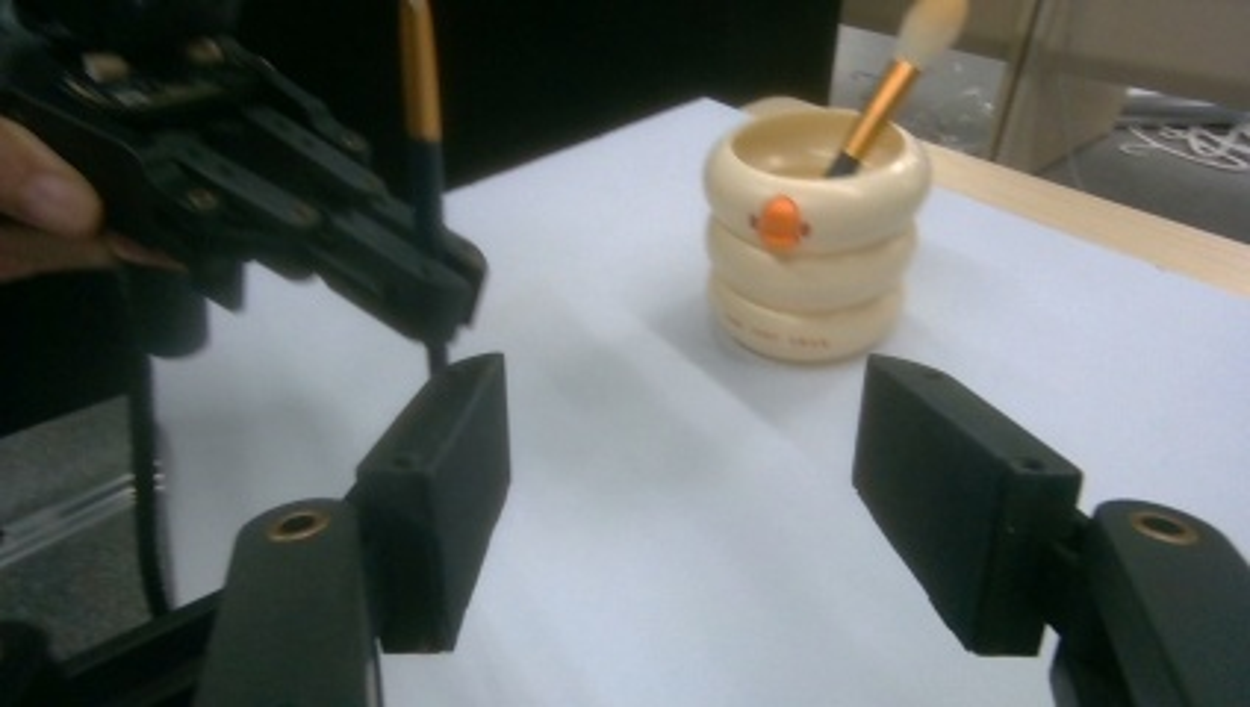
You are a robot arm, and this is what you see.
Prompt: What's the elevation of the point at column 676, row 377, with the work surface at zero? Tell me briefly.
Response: Its height is 0.000 metres.

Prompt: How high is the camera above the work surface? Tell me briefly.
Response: The camera is at 0.226 metres.

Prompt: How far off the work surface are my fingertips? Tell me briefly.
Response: The tips are 0.147 metres up.

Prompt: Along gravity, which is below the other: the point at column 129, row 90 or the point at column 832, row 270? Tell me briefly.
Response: The point at column 832, row 270 is lower.

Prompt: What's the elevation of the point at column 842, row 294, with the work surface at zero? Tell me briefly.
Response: It's 0.046 metres up.

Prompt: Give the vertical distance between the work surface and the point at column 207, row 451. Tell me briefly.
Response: It's 0.000 metres up.

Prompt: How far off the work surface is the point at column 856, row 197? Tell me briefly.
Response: Its height is 0.093 metres.

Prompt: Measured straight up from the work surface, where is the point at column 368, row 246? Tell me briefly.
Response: It's 0.144 metres up.

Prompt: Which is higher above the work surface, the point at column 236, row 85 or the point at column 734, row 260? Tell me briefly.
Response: The point at column 236, row 85 is higher.

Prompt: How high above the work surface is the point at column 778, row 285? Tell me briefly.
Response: It's 0.050 metres up.

